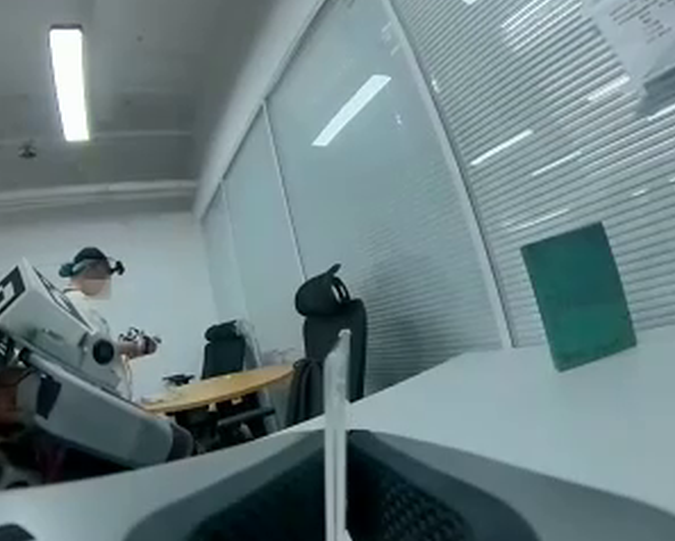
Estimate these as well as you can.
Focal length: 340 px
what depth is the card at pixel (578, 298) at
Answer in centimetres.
57.8

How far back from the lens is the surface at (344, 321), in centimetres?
121.4

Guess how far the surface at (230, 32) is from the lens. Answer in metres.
2.399

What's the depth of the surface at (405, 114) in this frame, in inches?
45.2

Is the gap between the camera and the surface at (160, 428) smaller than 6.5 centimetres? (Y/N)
N

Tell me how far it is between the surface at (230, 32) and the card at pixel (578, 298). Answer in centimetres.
301.4

